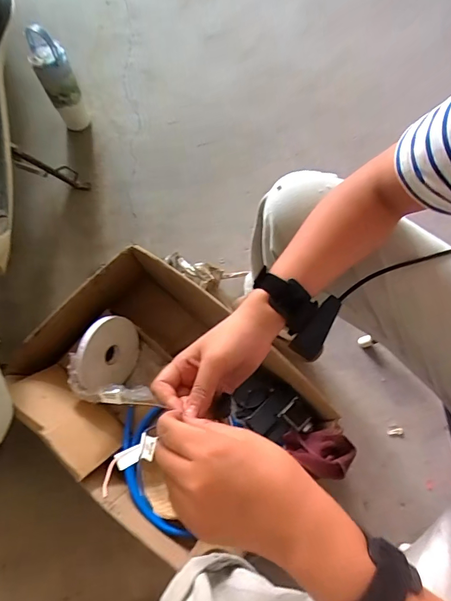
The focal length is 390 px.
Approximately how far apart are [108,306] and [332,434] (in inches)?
20.58

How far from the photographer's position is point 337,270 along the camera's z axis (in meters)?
0.415

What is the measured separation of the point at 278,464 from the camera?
26.0 centimetres

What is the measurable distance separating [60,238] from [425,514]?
1093mm

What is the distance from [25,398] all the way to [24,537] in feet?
1.068

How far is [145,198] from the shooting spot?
1.084 m

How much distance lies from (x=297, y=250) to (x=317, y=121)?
904 mm

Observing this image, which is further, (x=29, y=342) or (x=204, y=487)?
(x=29, y=342)

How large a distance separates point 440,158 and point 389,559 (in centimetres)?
29.9

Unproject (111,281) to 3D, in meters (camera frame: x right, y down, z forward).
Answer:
(-0.238, -0.040, 0.815)

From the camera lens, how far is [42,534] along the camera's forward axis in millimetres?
807

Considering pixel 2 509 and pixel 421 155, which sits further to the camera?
pixel 2 509

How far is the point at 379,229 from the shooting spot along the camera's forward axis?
41.8 cm

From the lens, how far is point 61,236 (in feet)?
3.483

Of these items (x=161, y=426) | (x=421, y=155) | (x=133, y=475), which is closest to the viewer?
(x=161, y=426)

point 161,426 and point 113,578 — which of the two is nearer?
point 161,426

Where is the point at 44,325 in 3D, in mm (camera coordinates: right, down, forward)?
(-357, 49, 769)

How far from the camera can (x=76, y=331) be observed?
837 millimetres

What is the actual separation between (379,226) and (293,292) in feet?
0.403

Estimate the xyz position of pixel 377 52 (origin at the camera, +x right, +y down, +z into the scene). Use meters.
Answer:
(0.506, -0.826, 1.299)

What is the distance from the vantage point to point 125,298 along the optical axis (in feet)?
2.820

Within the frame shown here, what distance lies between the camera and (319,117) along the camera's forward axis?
1147 mm

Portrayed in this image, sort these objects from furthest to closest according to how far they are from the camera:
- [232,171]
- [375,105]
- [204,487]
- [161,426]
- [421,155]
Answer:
[375,105]
[232,171]
[421,155]
[161,426]
[204,487]
